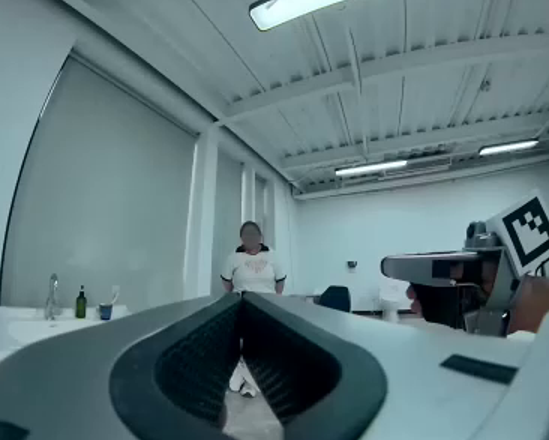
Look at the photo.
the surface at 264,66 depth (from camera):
1.85 m.
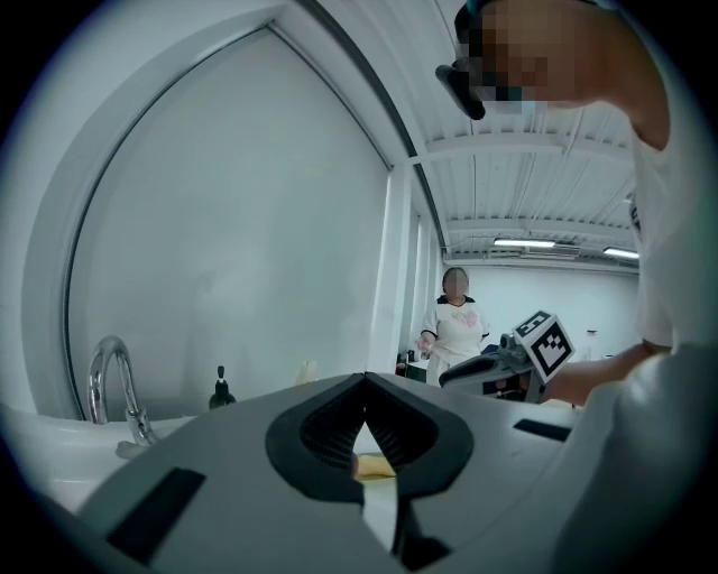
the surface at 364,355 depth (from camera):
1.25 m.
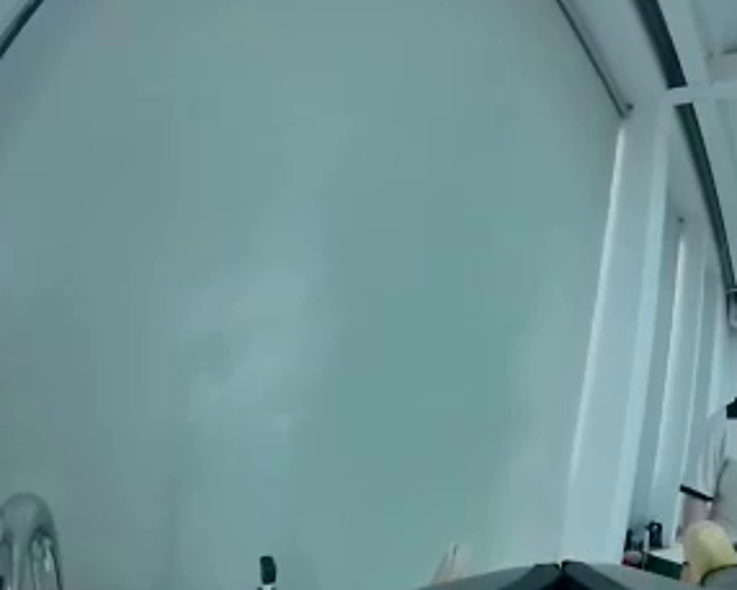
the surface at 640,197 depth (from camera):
1.26 m.
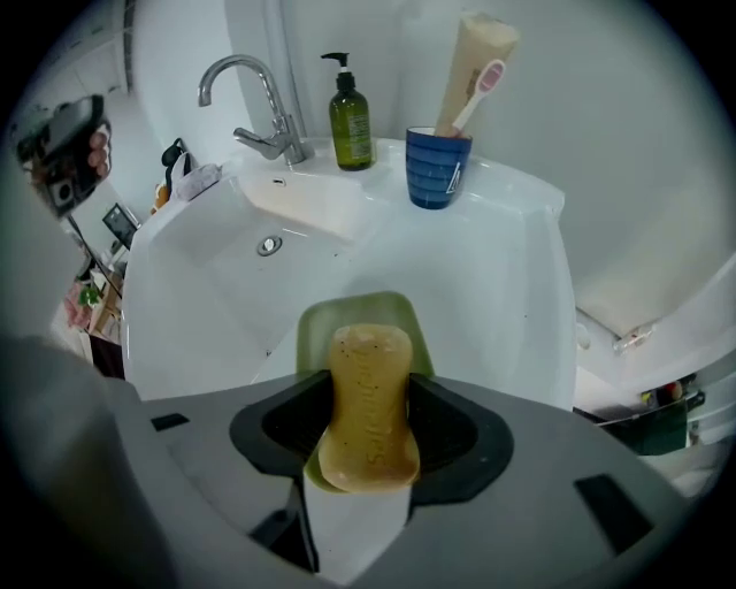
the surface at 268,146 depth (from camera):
0.26 m.
